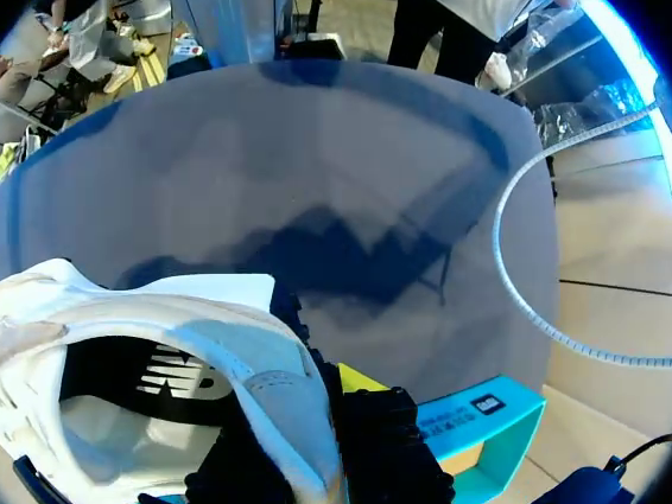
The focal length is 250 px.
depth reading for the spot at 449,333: 388 mm
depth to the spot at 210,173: 327 mm
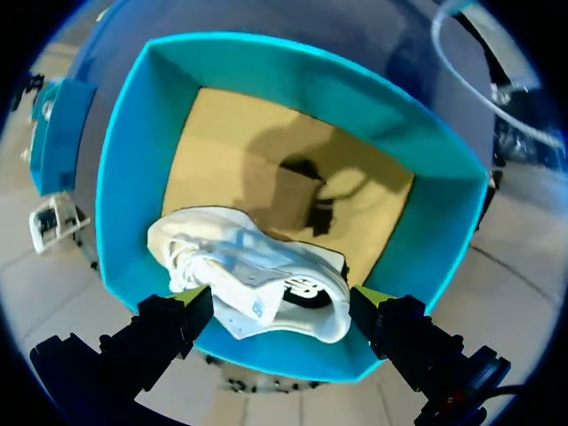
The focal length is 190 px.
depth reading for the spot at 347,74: 100 mm
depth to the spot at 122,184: 158 mm
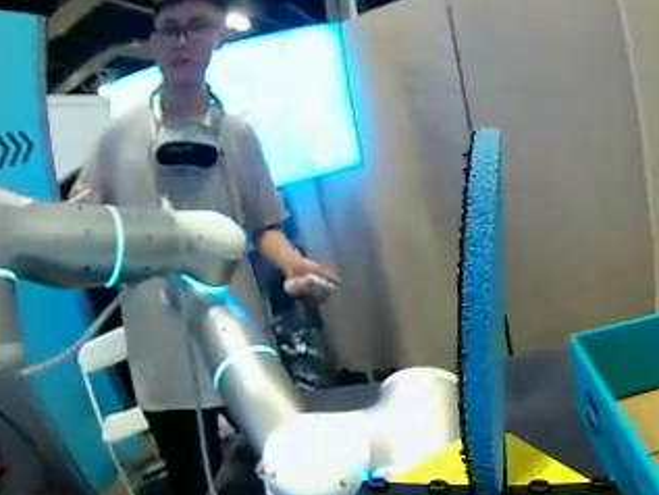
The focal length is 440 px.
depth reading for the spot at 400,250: 1930 mm
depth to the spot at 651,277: 1404 mm
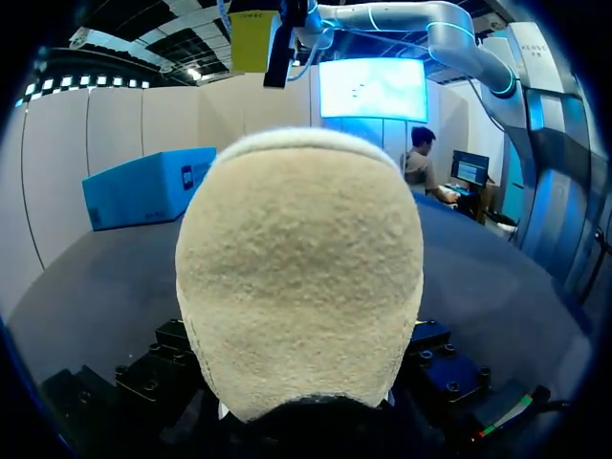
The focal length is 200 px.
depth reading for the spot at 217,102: 2025 mm
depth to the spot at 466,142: 1859 mm
